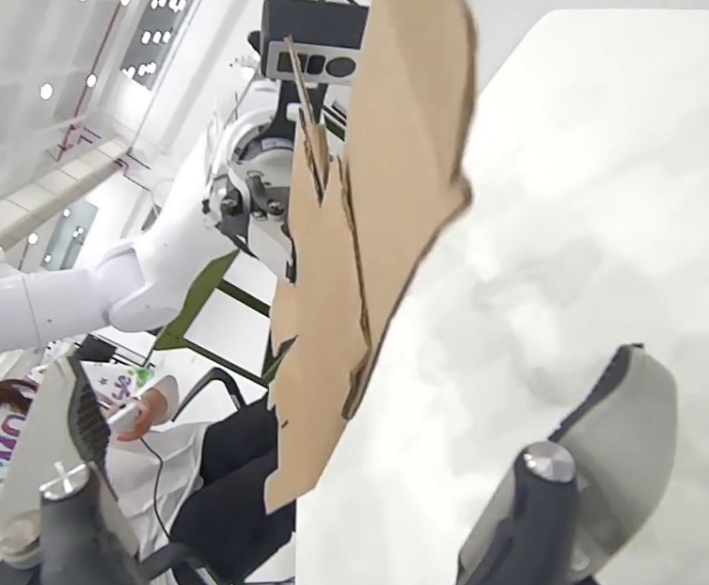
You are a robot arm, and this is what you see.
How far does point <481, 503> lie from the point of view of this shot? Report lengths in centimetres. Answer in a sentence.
The distance from the camera to point <481, 503> is 30 centimetres.
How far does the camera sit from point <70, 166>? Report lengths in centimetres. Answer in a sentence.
From the viewpoint of this photo, point <70, 166> is 550 centimetres away.
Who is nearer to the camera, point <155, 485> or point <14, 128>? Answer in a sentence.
Of point <155, 485> and point <14, 128>, the camera is closer to point <155, 485>.
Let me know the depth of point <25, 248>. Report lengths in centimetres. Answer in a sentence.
Seen from the camera, point <25, 248> lies at a depth of 518 centimetres.
